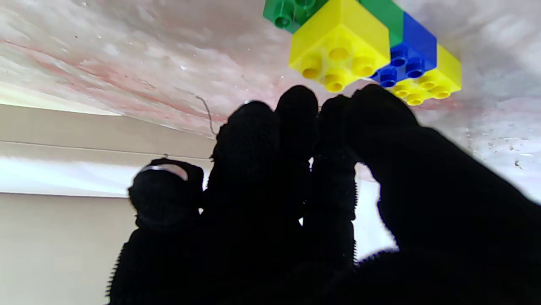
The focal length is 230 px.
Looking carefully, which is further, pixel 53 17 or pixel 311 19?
pixel 53 17

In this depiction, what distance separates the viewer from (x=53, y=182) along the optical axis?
356mm

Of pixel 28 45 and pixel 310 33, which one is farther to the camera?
pixel 28 45

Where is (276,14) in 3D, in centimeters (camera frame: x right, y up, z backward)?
(0.6, 6.5, -10.9)

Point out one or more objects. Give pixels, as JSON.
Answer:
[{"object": "green brick", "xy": [292, 10]}]

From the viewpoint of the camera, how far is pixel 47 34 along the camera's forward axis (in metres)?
0.20

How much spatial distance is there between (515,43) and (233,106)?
0.25 m

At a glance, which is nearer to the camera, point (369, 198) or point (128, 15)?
point (128, 15)

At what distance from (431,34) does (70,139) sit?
0.48 metres

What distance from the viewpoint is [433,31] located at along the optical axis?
5.16 inches

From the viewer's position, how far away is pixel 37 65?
10.67 inches

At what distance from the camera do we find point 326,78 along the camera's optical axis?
0.12 m

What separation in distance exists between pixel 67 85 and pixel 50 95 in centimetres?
7.7

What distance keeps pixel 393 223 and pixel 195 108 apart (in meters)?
0.31

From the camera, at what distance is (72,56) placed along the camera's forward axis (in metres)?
0.23

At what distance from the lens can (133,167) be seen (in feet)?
1.35

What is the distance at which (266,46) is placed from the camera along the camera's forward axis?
6.60 inches

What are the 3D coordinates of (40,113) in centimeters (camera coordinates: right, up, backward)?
(-36.0, 6.1, -36.8)
